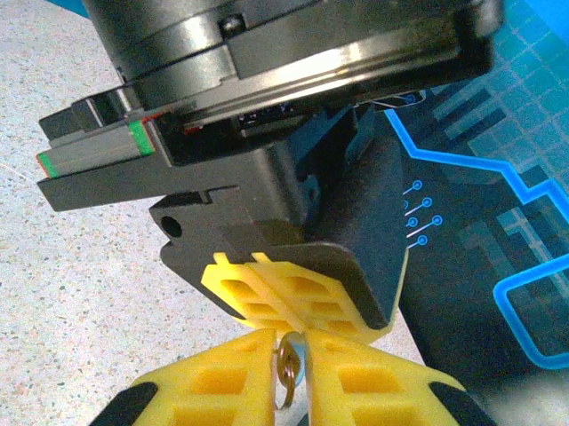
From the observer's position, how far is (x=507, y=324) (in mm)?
520

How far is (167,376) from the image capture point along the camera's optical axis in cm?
6.7

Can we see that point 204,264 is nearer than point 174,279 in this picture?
Yes

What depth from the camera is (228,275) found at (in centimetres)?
8.3

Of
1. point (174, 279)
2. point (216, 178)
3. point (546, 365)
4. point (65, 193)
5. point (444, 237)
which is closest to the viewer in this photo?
point (216, 178)

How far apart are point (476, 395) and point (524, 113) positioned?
0.444 meters

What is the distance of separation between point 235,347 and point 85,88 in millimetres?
431

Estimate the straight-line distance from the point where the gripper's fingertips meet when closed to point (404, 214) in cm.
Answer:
4.8

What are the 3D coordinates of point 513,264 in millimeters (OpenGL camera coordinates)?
(344, -72, -521)

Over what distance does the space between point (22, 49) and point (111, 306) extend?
302 millimetres

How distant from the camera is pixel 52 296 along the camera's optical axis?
0.894 ft

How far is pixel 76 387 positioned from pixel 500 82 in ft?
2.193

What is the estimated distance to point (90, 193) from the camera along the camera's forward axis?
7.8 centimetres

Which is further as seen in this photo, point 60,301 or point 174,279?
point 174,279

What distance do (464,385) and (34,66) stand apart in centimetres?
73.1

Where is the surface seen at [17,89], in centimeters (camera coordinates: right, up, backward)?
(-26.8, 12.8, -34.4)

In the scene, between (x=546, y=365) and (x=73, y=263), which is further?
(x=546, y=365)

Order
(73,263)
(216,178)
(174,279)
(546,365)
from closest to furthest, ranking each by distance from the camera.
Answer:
(216,178)
(73,263)
(174,279)
(546,365)

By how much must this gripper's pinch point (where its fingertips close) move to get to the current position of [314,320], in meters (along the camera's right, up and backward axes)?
(0.006, 0.007, 0.000)

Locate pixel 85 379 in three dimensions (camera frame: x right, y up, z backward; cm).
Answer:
(-15.0, -12.3, -25.9)

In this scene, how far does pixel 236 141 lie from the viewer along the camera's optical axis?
0.068 metres

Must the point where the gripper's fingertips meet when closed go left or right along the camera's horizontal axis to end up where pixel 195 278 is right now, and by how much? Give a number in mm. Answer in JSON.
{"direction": "left", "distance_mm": 25}

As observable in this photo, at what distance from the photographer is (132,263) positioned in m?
0.331

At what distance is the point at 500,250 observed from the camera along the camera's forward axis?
1.748 ft

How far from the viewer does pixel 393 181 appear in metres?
0.092

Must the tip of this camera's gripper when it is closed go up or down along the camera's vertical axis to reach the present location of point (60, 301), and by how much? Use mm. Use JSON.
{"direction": "down", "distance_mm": 33}

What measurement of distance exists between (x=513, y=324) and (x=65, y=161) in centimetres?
61.2
